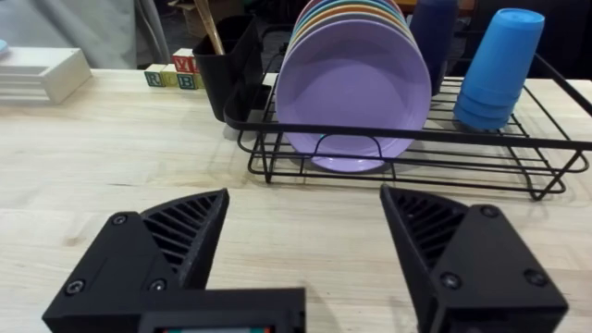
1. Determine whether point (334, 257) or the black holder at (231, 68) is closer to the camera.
point (334, 257)
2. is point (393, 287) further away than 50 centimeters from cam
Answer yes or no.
no
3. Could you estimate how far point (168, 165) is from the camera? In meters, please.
0.443
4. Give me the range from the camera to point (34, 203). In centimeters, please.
39.2
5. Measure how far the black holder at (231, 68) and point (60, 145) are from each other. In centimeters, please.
28.0
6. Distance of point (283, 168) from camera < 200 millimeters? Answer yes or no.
no
